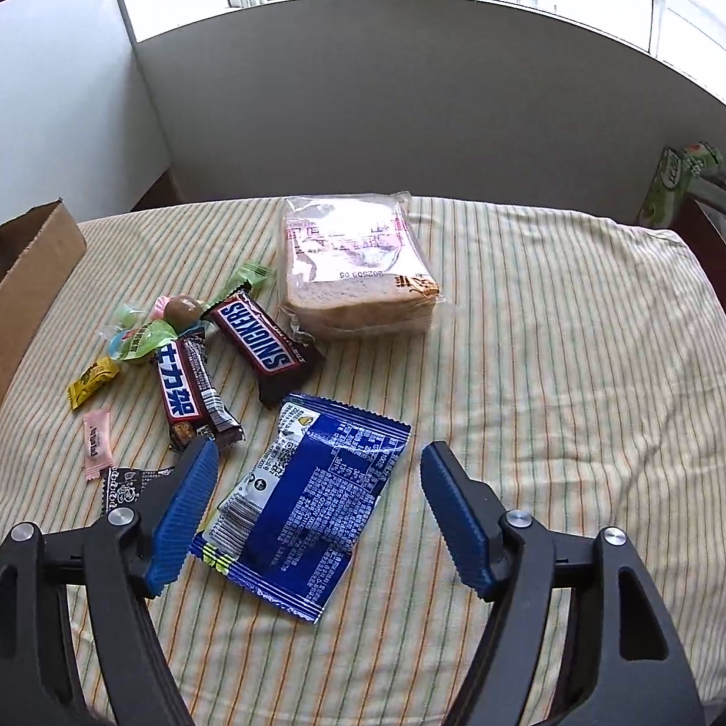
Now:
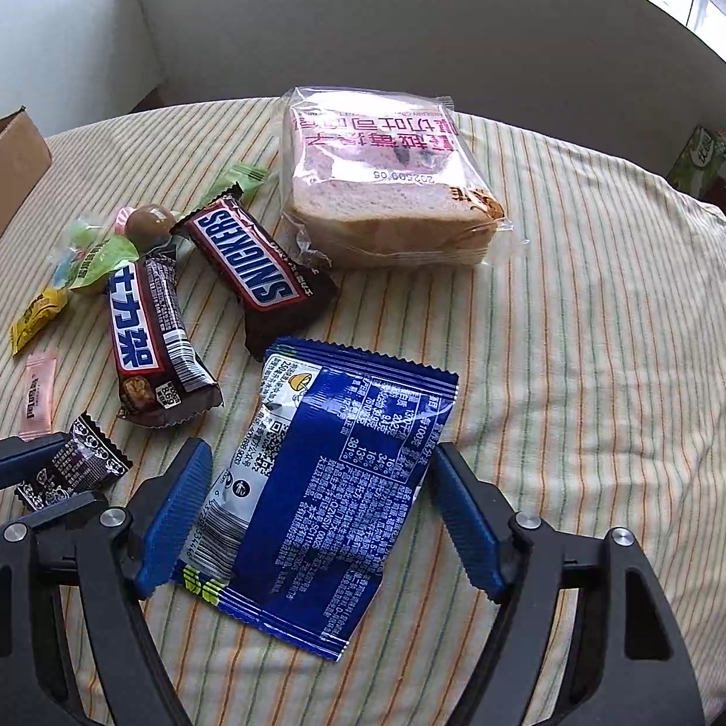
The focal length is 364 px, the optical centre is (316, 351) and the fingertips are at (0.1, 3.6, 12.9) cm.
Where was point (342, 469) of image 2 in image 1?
[329, 476]
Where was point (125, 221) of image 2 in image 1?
[162, 308]
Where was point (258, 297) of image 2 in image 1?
[266, 365]
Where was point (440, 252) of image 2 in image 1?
[393, 324]
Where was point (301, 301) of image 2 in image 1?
[296, 367]
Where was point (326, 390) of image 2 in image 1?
[322, 427]
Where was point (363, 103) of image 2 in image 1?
[337, 211]
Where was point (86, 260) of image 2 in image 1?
[136, 338]
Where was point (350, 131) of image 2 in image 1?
[326, 238]
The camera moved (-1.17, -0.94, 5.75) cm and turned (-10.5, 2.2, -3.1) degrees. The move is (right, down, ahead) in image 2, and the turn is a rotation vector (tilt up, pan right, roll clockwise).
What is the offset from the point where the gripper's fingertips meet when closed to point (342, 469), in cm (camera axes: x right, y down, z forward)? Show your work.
Same point in image 1: (329, 476)
Lens distortion: small
Without the rotation = (329, 476) rotated by (10.5, -2.2, 3.1) degrees = (310, 405)
Shift in y = 405 - 469 = -64 px
Pixels from centre = 405 - 351 = 54 px
Depth = (focal length * move down - pixels from centre * move ahead) / shift = (364 * (-0.94) - 54 * 5.75) / (-64) = (-342.16 - 310.5) / (-64) = -652.66 / (-64) = 10.2 cm
Right of the camera = (x - centre x) * depth / focal length = (342 - 316) * 10.2 / 364 = 0.7 cm
Down from the camera = (y - centre y) * depth / focal length = (469 - 351) * 10.2 / 364 = 3.3 cm
From the fingertips = (right, down, depth) - fingertips = (0.7, 3.3, 10.2) - (0.1, 3.6, 12.9) = (0.6, -0.3, -2.7) cm
Between the fingers? maybe
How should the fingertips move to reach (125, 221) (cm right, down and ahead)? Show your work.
Same point in image 1: (162, 308)
Lens distortion: too large to triangulate
Depth ~ 16.7 cm
Right of the camera ~ -10.3 cm
Down from the camera ~ -7.0 cm
From the fingertips = (right, down, depth) - fingertips = (-10.3, -7.0, 16.7) - (0.1, 3.6, 12.9) = (-10.4, -10.6, 3.8) cm
Between the fingers? no
